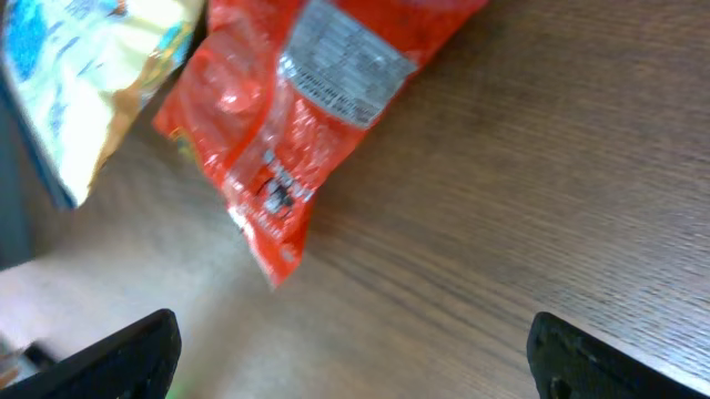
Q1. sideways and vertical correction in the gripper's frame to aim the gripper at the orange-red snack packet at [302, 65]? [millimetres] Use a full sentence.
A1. The gripper should go 18 mm to the left and 61 mm up.

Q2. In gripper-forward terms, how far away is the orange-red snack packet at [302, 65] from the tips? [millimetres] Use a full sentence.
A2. The fingertips would draw level with the orange-red snack packet at [302, 65] after a forward move of 67 mm.

